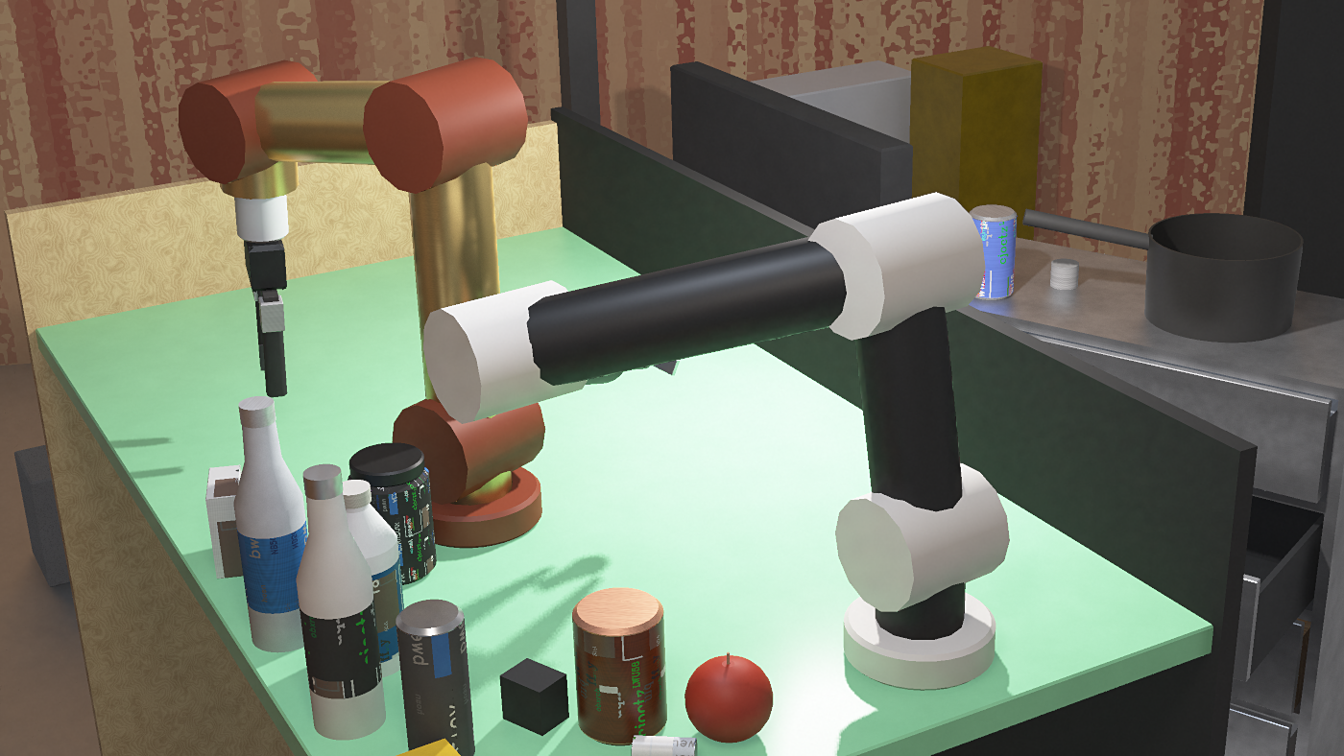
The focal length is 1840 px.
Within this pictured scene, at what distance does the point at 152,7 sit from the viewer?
4343 mm

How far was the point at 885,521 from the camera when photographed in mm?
1517

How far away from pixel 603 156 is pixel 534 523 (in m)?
0.848

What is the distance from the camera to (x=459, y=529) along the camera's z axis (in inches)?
71.02

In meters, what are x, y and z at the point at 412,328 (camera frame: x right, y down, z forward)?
(-0.335, -0.064, 2.371)

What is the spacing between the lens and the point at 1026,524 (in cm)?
183.0

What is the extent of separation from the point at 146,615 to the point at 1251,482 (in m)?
1.642

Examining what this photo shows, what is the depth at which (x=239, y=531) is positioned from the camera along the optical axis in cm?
161.1

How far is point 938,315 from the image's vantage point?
1497 mm

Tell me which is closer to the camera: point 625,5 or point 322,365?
point 322,365

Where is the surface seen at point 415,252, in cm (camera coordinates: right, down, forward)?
(-24.4, -11.9, 174.6)

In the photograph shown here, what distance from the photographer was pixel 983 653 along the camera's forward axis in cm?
156.6

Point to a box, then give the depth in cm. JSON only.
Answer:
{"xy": [224, 520], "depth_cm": 175.0}

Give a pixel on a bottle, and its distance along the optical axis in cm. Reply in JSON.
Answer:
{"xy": [269, 531], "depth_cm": 159.7}

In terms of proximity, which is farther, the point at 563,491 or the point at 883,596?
the point at 563,491

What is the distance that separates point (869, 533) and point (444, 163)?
1.655ft

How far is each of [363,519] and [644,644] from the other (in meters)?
0.274

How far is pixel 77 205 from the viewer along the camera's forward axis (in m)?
2.381

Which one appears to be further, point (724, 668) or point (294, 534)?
point (294, 534)
